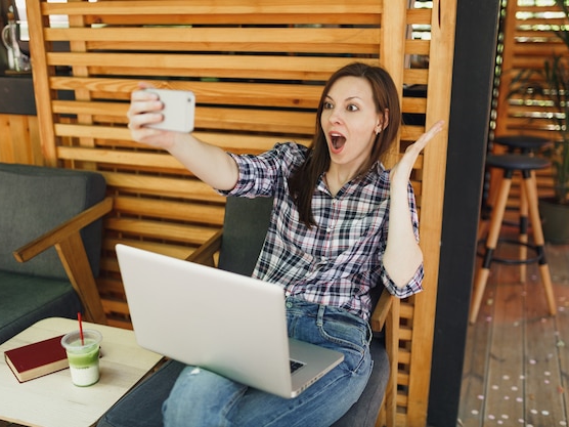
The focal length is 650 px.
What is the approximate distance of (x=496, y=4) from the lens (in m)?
2.00

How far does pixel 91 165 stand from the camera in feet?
9.43

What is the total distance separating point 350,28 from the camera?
2.24 meters

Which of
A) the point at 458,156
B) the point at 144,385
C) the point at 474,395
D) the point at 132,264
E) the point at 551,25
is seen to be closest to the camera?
the point at 132,264

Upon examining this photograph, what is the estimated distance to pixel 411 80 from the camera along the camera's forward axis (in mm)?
2150

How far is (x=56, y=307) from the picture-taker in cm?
243

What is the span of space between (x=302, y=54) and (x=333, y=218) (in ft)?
2.59

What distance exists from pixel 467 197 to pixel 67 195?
1.55 meters

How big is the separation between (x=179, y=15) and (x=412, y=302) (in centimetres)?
139

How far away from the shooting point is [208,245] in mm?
2320

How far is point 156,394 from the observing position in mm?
1759

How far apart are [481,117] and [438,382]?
3.30ft

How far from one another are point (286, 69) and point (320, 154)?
1.53ft

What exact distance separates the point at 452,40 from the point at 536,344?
5.57ft

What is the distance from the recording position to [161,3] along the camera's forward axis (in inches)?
96.2

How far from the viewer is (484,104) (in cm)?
209

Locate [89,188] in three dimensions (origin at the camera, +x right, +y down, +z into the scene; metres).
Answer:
(-0.79, -0.10, 2.62)

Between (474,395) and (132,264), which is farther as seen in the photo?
(474,395)

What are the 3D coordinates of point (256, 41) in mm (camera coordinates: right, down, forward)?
(-100, -614, 2322)

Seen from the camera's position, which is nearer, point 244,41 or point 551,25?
point 244,41

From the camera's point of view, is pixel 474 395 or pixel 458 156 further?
pixel 474 395

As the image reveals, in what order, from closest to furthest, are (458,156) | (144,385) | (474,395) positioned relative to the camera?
(144,385) < (458,156) < (474,395)

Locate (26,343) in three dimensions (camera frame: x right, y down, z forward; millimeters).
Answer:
(-776, 391, 1960)
